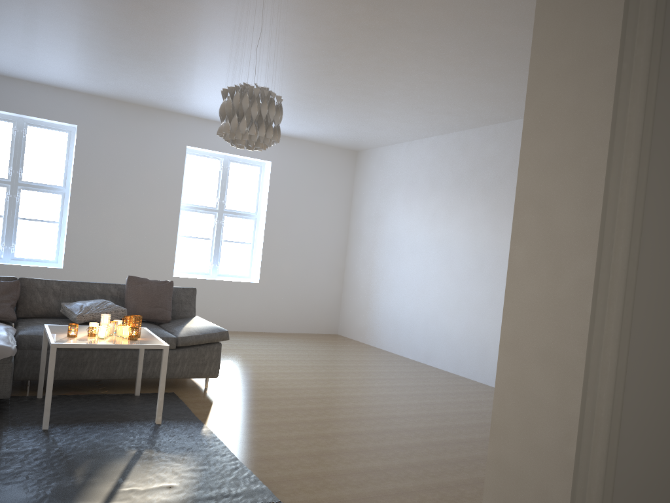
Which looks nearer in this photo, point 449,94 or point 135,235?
point 449,94

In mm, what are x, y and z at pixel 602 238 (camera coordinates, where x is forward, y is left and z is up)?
(721, -333, 28)

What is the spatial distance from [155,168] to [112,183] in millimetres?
559

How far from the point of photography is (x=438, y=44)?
4.23m

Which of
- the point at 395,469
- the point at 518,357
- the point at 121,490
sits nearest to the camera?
the point at 518,357

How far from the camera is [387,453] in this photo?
11.7 feet

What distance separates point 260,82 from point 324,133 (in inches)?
83.3

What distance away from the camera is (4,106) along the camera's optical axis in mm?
6517

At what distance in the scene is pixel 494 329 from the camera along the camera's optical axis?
607 cm

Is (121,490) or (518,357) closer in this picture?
(518,357)

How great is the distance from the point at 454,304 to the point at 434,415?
223 centimetres

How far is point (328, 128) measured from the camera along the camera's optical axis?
7.38m

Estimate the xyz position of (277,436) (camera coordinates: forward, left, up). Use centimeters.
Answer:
(368, 36, -111)

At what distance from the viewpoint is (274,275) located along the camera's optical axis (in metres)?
8.26

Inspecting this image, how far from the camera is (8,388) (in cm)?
355

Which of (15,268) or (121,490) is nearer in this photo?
(121,490)

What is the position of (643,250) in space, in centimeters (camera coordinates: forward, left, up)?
(76, -40, 1)

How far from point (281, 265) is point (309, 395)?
369 cm

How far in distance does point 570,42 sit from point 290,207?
7611mm

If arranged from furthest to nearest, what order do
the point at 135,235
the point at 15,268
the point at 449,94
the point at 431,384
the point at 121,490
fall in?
the point at 135,235, the point at 15,268, the point at 431,384, the point at 449,94, the point at 121,490

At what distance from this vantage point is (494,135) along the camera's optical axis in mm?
6322

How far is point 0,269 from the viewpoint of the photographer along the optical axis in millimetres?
6594

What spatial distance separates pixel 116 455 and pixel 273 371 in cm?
265
